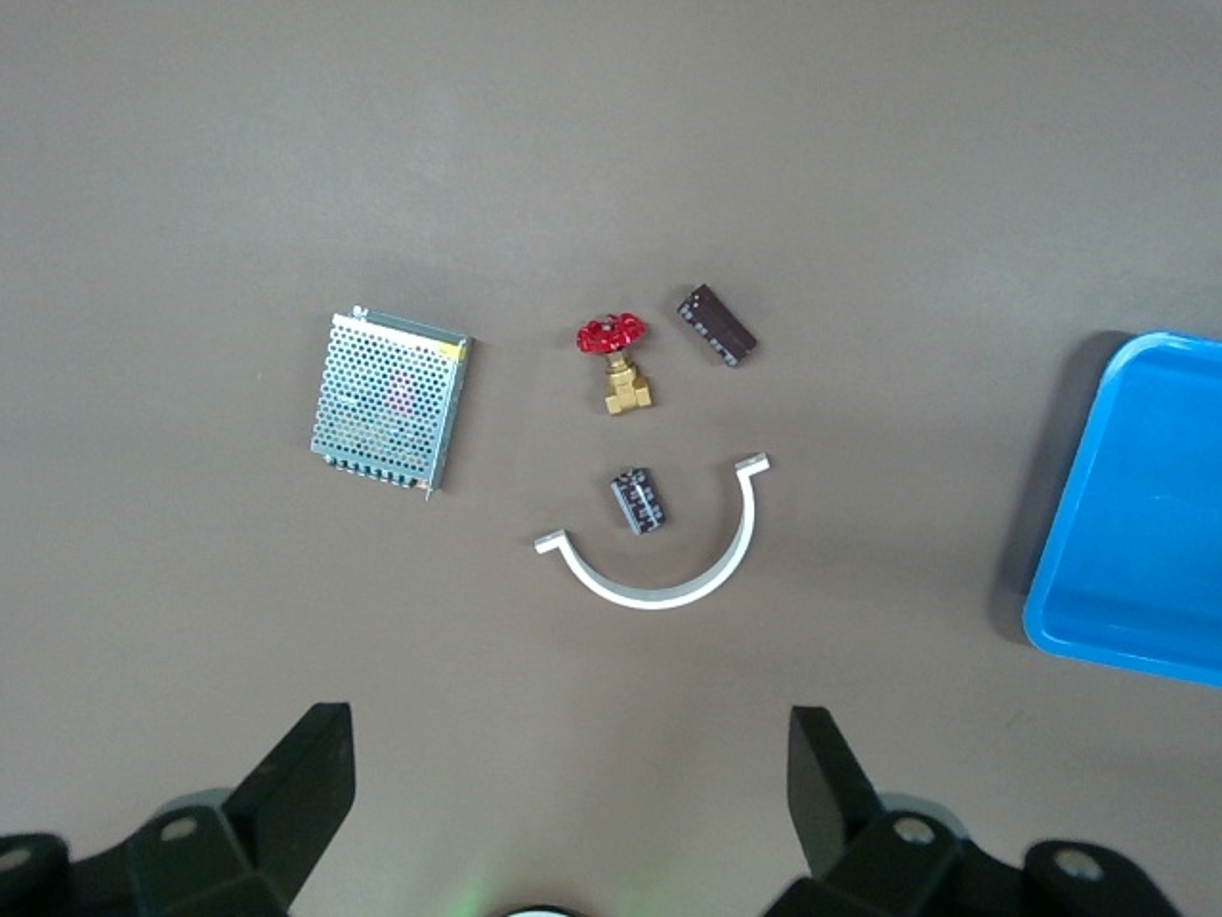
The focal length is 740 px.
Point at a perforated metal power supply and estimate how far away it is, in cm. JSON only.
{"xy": [392, 373], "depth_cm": 56.5}
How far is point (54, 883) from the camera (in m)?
0.099
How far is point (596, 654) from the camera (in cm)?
64.3
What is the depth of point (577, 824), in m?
0.679
